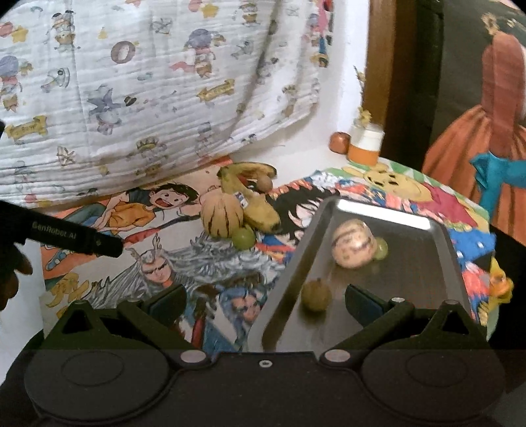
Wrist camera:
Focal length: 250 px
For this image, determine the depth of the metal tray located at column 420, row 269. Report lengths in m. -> About 0.254 m.
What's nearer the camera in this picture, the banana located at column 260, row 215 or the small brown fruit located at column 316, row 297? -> The small brown fruit.
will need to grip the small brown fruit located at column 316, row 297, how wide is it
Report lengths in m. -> About 0.027 m.
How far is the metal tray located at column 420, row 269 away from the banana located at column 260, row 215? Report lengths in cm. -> About 20.8 cm.
